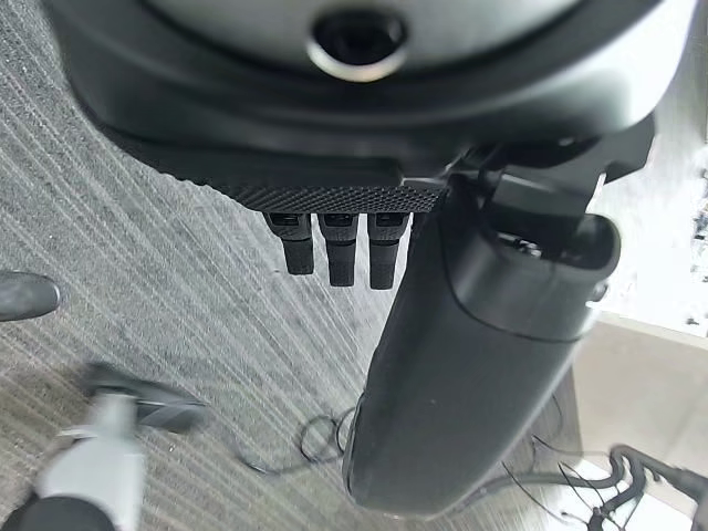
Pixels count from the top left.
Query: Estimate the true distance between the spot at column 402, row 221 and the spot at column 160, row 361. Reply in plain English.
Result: A string stretched from the spot at column 402, row 221 to the spot at column 160, row 361 would measure 61 cm.
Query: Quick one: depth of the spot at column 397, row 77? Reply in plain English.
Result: The camera sees the spot at column 397, row 77 at a depth of 5 cm.
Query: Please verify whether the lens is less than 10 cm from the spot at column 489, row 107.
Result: yes
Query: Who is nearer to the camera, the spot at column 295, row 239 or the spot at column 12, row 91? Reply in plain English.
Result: Between the spot at column 295, row 239 and the spot at column 12, row 91, the lens is nearest to the spot at column 295, row 239.
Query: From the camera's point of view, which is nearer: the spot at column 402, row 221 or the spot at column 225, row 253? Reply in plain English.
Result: Checking the spot at column 402, row 221 against the spot at column 225, row 253, the one with less depth is the spot at column 402, row 221.
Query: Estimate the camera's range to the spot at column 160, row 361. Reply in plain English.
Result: The distance between the camera and the spot at column 160, row 361 comes out to 58 cm.
